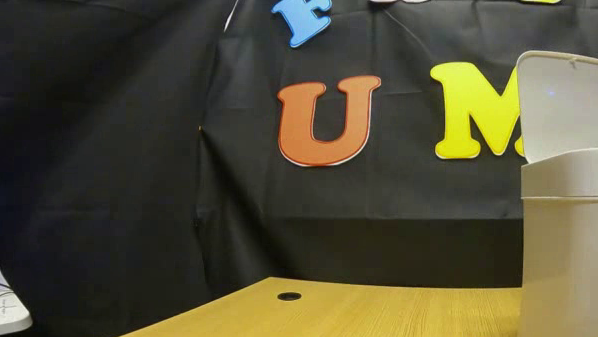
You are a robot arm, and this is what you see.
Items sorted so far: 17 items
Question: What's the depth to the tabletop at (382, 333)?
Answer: 15.5 inches

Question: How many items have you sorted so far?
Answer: 17 items

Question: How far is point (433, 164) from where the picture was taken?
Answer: 26.4 inches

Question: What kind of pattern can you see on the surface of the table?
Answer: Wood grain

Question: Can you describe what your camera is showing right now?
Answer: A wooden table stands in front of a black cloth backdrop with colourful letters on it, and a pale container with a raised flap is on the right.

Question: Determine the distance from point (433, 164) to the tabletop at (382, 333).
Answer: 17.3 inches

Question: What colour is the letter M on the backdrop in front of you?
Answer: Yellow

